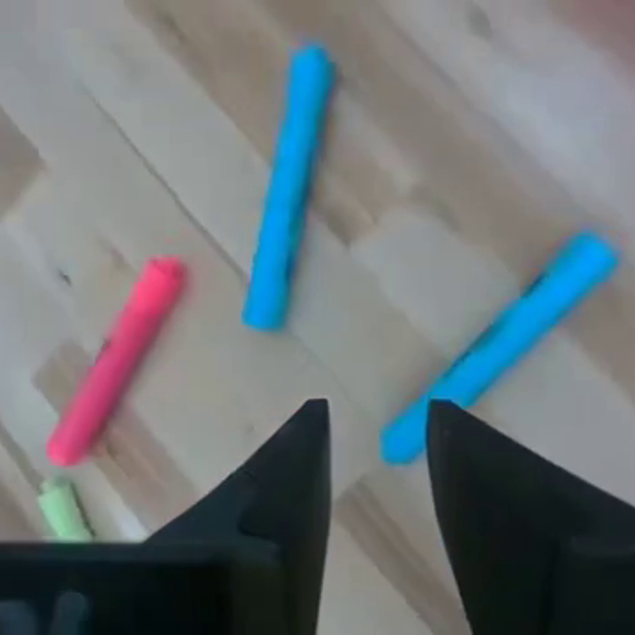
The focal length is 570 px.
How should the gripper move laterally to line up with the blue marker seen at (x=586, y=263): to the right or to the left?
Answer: Right
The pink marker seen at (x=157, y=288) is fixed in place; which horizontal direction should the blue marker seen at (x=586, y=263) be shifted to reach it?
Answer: Left
